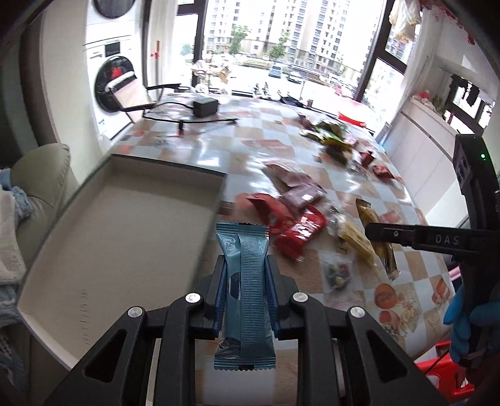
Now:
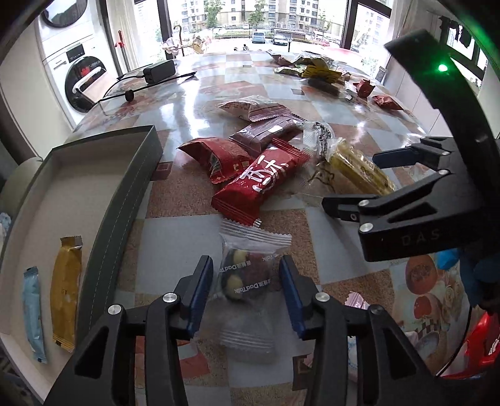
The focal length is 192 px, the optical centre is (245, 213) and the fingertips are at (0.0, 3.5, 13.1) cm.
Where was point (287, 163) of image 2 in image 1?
[319, 224]
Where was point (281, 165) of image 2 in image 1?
[316, 225]
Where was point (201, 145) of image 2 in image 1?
[264, 202]
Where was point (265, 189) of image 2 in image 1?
[304, 239]
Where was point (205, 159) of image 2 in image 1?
[265, 213]
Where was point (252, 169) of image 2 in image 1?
[298, 225]
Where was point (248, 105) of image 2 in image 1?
[287, 172]
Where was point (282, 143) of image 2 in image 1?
[315, 209]
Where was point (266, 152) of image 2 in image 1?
[305, 215]
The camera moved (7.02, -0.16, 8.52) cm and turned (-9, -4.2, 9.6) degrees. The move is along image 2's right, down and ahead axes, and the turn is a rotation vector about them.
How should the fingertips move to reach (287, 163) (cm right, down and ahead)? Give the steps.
Match in image 1: (319, 224)
Lens distortion: too large to triangulate
Depth: about 15.0 cm
Right of the camera: about 3.4 cm
Down from the camera: about -4.1 cm
From the fingertips = (right, down, depth) - fingertips = (3.4, -4.1, 15.0) - (0.0, 3.5, 13.1) = (3.4, -7.6, 1.9) cm
Would closing now pinch that exact spot? no
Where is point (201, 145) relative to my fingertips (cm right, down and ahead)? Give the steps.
Match in image 1: (264, 202)
Lens distortion: small
With the camera's turn undone = (264, 202) rotated by (9, 4.2, -9.6) degrees = (274, 167)
Shift in x = 274 - 201 = 73 px
Pixels from centre = 274 - 245 = 29 px
Depth = (focal length * move right - pixels from centre * move ahead) / shift = (192 * 7.02 - 29 * 8.52) / 73 = (1347.84 - 247.08) / 73 = 1100.76 / 73 = 15.1 cm
Right of the camera: about -3.7 cm
Down from the camera: about -5.7 cm
From the fingertips = (right, down, depth) - fingertips = (-3.7, -5.7, 15.1) - (0.0, 3.5, 13.1) = (-3.7, -9.2, 2.0) cm
Would closing now pinch that exact spot? no
